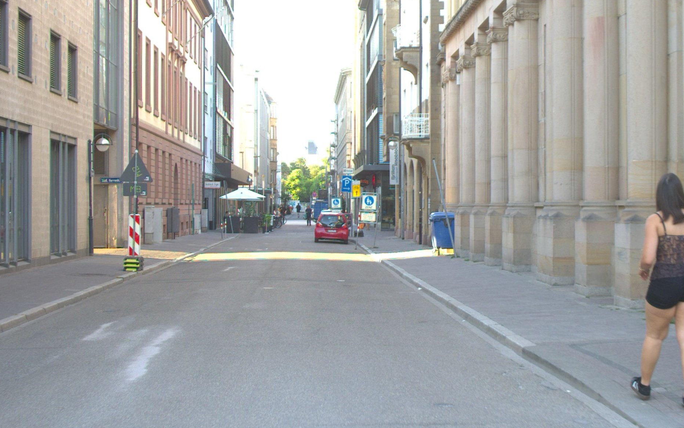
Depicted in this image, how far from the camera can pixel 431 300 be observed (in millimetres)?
20497

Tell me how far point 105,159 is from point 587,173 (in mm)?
19512

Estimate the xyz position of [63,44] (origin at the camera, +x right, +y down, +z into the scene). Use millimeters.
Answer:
(-7202, -4340, 32643)

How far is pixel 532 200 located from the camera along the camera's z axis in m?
28.0

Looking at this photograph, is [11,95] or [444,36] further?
[444,36]

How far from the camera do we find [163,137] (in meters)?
52.9

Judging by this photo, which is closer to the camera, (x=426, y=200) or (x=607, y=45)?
(x=607, y=45)

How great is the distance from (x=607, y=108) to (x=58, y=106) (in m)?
16.4

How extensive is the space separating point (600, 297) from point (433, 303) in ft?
8.39

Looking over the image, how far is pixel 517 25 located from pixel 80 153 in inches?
493

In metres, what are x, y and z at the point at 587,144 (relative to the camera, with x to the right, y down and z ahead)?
(4.55, -1.28, 23.41)

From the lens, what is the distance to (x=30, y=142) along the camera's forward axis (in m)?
29.1

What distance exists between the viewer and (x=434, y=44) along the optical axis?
170 feet

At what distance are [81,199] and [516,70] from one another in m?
13.1

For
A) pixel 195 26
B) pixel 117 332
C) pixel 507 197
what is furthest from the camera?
pixel 195 26

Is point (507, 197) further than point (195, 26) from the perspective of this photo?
No

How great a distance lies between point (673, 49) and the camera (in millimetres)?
17729

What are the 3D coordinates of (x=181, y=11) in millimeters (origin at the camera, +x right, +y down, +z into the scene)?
(-7753, -9704, 60922)

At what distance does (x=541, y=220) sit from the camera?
27863mm

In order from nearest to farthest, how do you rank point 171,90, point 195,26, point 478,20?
1. point 478,20
2. point 171,90
3. point 195,26

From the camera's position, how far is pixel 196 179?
66948 mm

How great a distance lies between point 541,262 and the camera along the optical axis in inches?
1096

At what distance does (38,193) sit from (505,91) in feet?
38.7
